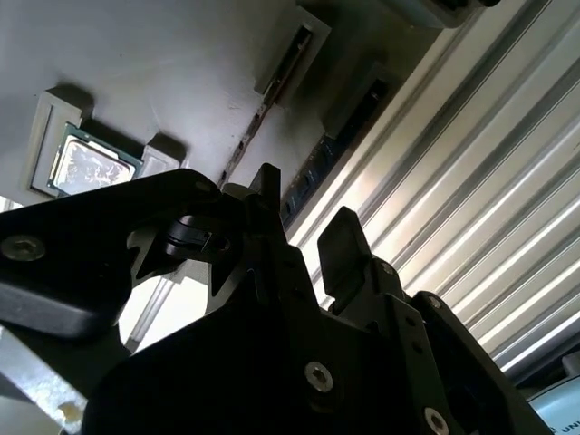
Q: Camera distance of the spot at (x=266, y=104)? Answer in cm. No need to be exact. Just the number.
A: 15
Q: Give the depth of the spot at (x=453, y=353) relative to the camera. Answer in cm. No need to be exact. Just the number.
A: 9
Q: Depth of the spot at (x=239, y=40) from the viewer? Answer in cm. No need to be exact. Just the number.
A: 15
Q: is the spot at (x=319, y=281) more distant from the lens than the spot at (x=31, y=189)
A: Yes.
Q: Give me the range from the camera to the spot at (x=115, y=189). Answer in cm. No need to be exact. Just the number.
A: 9
Q: Range to the spot at (x=318, y=319)? Answer in cm. No need to be exact. Just the number.
A: 8
Q: What's the 3D distance the spot at (x=266, y=104) to the spot at (x=239, y=40)? Answer in cm. No need to be exact. Just the number.
A: 3
